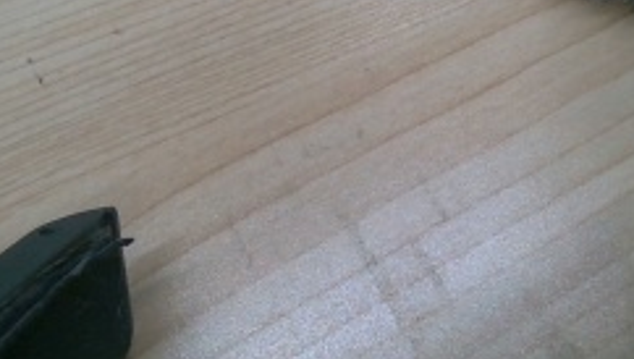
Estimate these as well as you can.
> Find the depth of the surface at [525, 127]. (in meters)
approximately 0.114 meters
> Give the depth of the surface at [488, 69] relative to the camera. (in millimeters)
approximately 120 millimeters
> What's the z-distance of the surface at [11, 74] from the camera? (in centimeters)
approximately 12.7 centimeters
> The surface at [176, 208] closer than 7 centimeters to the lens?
nope
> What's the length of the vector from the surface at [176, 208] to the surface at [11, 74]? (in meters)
approximately 0.051 meters
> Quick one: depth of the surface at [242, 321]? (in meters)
approximately 0.100 meters
